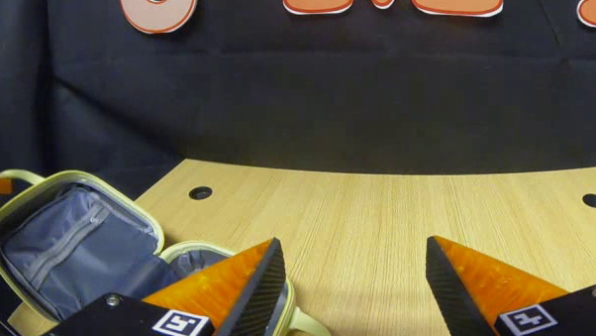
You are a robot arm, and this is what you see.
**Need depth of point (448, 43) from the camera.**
0.414 meters

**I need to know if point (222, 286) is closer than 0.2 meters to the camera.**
Yep

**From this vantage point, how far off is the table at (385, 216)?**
0.546 meters

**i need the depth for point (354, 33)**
0.448 meters

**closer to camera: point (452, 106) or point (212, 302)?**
Point (212, 302)

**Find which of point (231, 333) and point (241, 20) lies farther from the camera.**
Point (241, 20)

